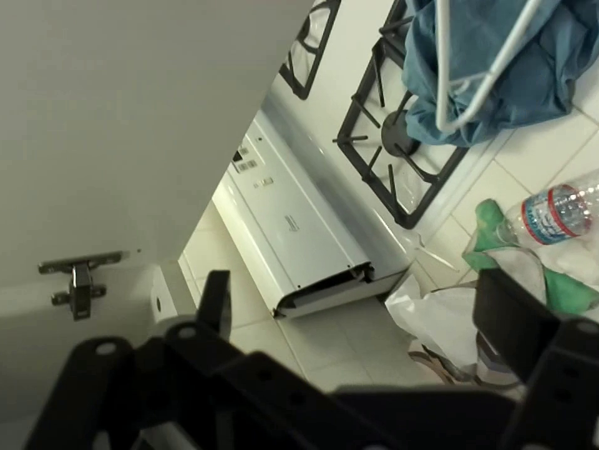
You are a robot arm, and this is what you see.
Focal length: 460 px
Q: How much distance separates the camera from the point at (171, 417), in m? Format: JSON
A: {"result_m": 0.115}
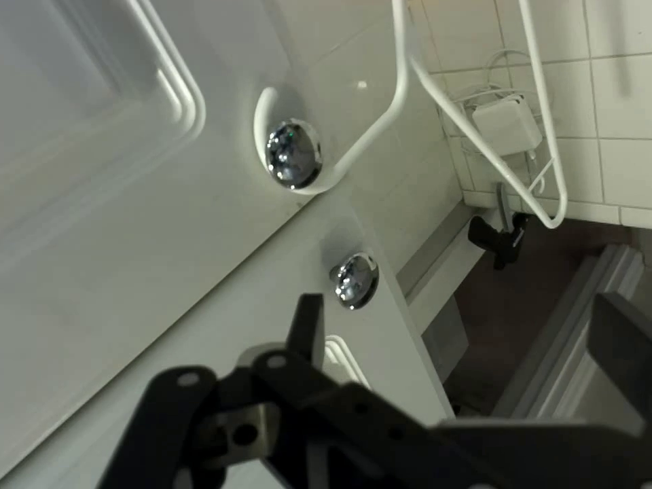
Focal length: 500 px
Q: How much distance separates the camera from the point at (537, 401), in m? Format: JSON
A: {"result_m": 1.538}
